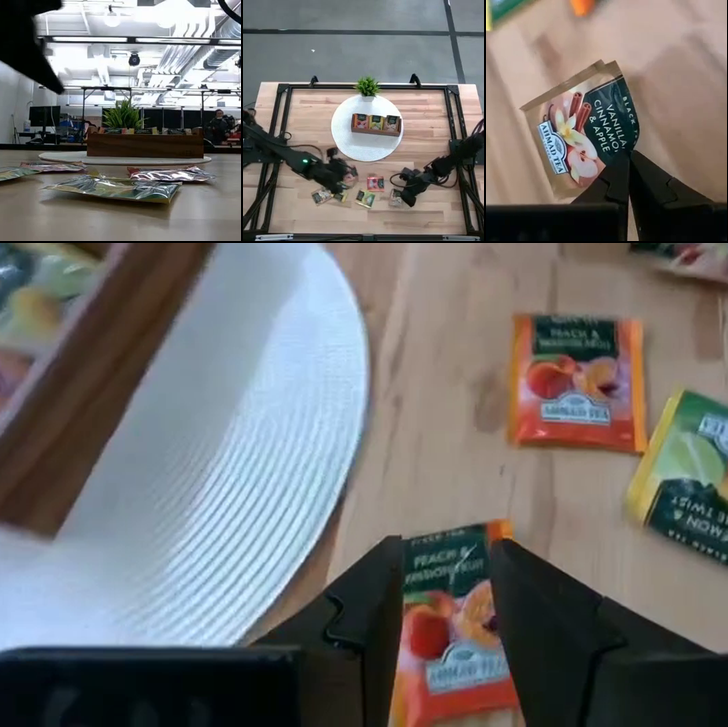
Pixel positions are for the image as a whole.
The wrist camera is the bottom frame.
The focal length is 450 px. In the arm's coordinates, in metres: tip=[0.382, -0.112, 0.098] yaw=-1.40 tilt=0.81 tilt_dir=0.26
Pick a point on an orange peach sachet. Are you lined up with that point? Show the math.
Orange peach sachet: pixel (449, 625)
Going straight down, the gripper lands at: (459, 621)
Error right in the picture ≈ -0.004 m
Error up in the picture ≈ -0.001 m
Picture right, in the arm's axes = (cos(yaw), sin(yaw)) = (cos(-1.40), sin(-1.40)) = (0.170, -0.985)
Picture up, in the arm's axes = (-sin(yaw), cos(yaw)) = (0.985, 0.170)
Move = error right * picture right + error up * picture up = -0.004 * (0.170, -0.985) + (-0.001) * (0.985, 0.170) = (-0.002, 0.004) m
Target = tip + move = (0.382, -0.112) + (-0.002, 0.004) = (0.380, -0.108) m
Distance to move = sqrt((-0.002)^2 + 0.004^2) = 0.004 m
Lined up (within 0.02 m)? 0.004 < 0.02, so yes
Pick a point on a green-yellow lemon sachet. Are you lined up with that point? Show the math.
Green-yellow lemon sachet: pixel (726, 486)
Going straight down, the gripper lands at: (459, 621)
Error right in the picture ≈ 0.118 m
Error up in the picture ≈ 0.052 m
Picture right, in the arm's axes = (cos(yaw), sin(yaw)) = (cos(-1.40), sin(-1.40)) = (0.170, -0.985)
Picture up, in the arm's axes = (-sin(yaw), cos(yaw)) = (0.985, 0.170)
Move = error right * picture right + error up * picture up = 0.118 * (0.170, -0.985) + 0.052 * (0.985, 0.170) = (0.071, -0.107) m
Target = tip + move = (0.382, -0.112) + (0.071, -0.107) = (0.453, -0.219) m
Distance to move = sqrt(0.071^2 + (-0.107)^2) = 0.128 m
Lined up (within 0.02 m)? 0.128 >= 0.02, so no
